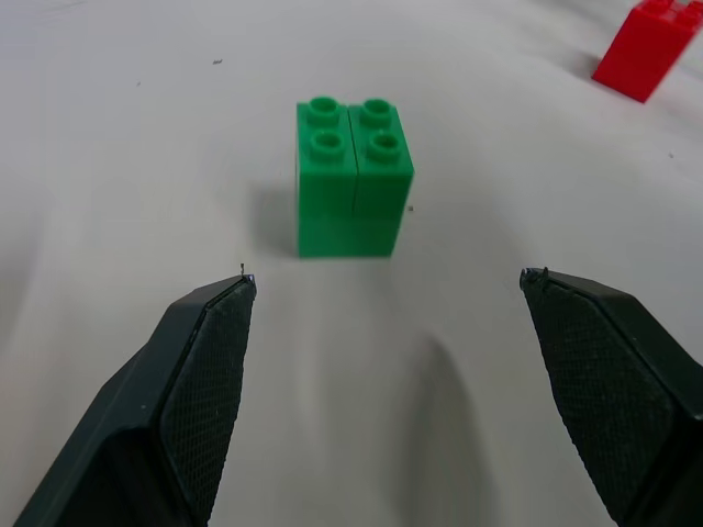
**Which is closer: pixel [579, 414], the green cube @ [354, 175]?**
pixel [579, 414]

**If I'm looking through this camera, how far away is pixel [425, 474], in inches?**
4.2 inches

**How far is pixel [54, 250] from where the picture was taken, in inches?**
5.7 inches

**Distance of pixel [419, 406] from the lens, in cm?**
11.9 centimetres

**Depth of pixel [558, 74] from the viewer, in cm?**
25.9 centimetres

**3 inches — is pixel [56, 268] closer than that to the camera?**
nope

